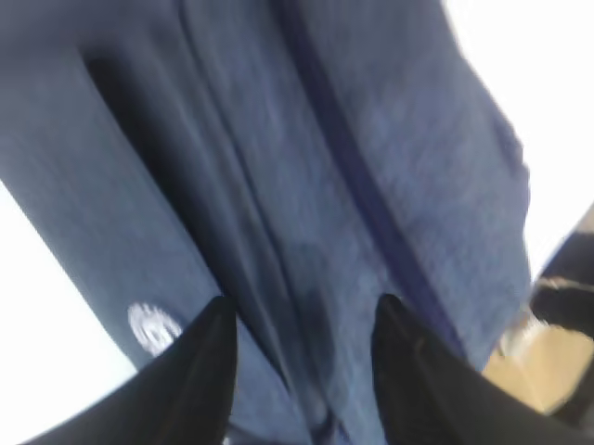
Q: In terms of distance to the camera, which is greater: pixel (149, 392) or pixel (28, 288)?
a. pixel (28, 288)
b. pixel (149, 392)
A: a. pixel (28, 288)
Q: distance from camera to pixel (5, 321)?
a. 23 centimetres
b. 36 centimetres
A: a. 23 centimetres
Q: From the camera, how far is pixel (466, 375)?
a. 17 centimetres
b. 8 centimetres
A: b. 8 centimetres
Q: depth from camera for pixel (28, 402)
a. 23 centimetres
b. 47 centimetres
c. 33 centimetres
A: a. 23 centimetres
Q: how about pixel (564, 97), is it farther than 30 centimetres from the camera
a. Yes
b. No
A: a. Yes
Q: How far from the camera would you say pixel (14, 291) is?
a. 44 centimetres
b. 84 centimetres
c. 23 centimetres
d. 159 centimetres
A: c. 23 centimetres
